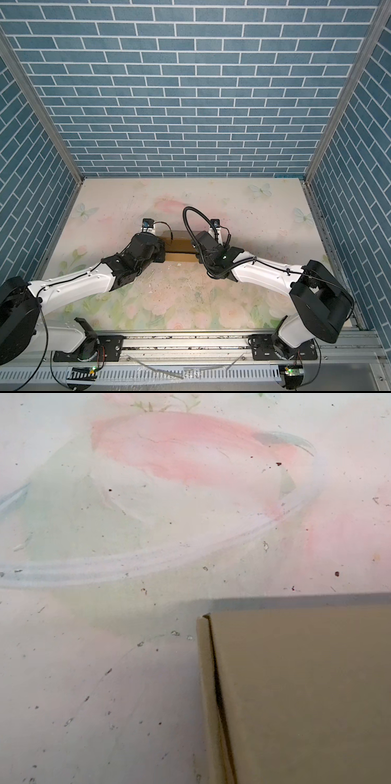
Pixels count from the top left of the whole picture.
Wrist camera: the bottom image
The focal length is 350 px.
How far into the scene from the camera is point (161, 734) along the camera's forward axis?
19.5cm

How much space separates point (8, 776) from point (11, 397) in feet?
0.885

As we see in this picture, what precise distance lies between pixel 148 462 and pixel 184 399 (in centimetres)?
8.1

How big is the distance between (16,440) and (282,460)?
20.6cm

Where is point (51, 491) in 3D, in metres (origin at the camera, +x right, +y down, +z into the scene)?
(-0.098, -0.063, 0.275)

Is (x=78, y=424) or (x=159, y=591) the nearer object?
(x=159, y=591)

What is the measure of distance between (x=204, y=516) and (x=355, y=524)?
120mm

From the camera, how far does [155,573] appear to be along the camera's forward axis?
243 millimetres

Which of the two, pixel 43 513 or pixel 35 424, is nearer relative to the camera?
pixel 43 513

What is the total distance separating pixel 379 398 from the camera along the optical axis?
1.127ft

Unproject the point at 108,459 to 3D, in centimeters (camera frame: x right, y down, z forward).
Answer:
(-6.3, -9.1, 29.0)

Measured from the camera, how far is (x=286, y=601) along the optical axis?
0.234 metres

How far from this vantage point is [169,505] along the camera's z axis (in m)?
0.270

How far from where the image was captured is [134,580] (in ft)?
0.788

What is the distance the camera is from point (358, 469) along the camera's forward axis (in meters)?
0.295

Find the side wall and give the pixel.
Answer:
(217, 727)

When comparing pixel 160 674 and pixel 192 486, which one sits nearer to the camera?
pixel 160 674

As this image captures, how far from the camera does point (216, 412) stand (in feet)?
1.058
